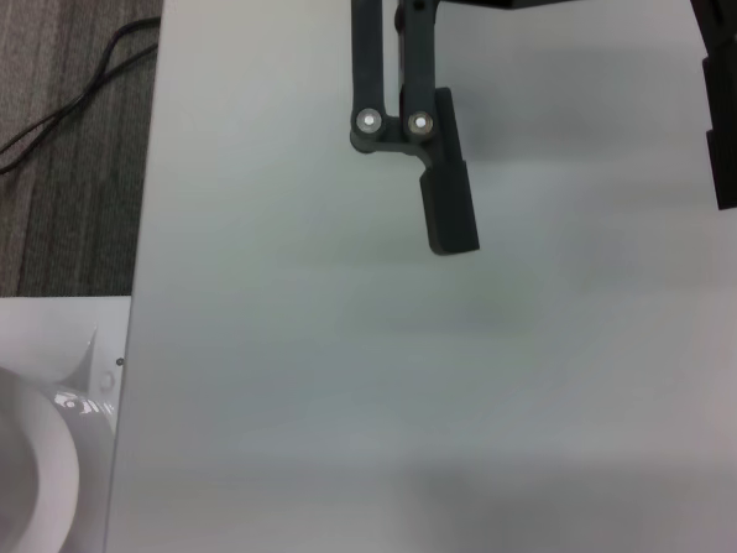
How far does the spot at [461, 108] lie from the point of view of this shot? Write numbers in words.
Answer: Twenty-five centimetres
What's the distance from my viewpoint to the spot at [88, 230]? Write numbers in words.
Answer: One hundred thirty centimetres
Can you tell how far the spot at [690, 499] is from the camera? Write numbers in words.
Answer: Twenty centimetres
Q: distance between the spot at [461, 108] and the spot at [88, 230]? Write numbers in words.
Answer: One hundred seventeen centimetres
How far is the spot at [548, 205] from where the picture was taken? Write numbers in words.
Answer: Twenty-three centimetres
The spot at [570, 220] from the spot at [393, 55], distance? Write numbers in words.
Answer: Eight centimetres
